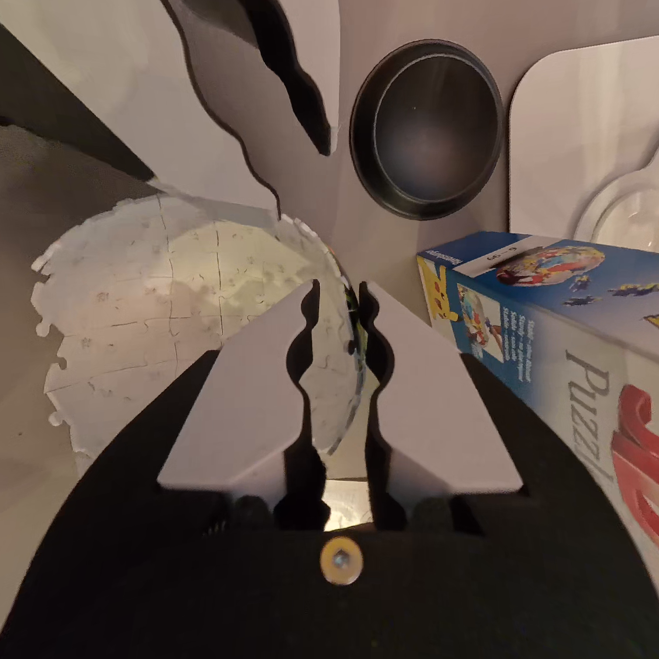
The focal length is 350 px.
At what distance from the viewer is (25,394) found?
0.218 meters

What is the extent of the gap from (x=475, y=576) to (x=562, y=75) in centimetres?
25.4

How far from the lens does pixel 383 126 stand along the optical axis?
0.594 feet

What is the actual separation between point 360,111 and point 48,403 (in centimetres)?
25.0

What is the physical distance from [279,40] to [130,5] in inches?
1.64

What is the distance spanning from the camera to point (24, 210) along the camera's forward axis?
0.604 ft

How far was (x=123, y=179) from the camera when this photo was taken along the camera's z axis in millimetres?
185

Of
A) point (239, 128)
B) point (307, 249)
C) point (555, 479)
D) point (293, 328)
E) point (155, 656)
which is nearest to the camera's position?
point (155, 656)

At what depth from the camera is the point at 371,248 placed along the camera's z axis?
215 mm

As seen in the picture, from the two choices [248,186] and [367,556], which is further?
[248,186]

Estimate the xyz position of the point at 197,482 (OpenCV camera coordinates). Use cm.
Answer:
(-2.4, 2.7, 6.5)

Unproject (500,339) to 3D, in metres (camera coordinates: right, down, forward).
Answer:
(0.073, 0.004, 0.148)

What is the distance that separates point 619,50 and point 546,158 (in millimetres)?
66

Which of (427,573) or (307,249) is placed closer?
(427,573)

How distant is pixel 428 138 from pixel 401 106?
0.072ft

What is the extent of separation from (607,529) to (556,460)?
13 millimetres

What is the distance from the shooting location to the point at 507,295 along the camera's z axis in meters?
0.131

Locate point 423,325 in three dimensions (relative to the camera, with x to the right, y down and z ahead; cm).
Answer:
(2.9, -0.2, 10.5)

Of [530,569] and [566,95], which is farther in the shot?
[566,95]

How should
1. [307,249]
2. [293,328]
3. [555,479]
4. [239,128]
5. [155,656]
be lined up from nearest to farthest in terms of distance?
1. [155,656]
2. [555,479]
3. [293,328]
4. [307,249]
5. [239,128]

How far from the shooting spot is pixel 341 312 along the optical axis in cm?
13.6

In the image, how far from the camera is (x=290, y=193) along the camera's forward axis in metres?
0.198

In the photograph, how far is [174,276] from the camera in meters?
0.175
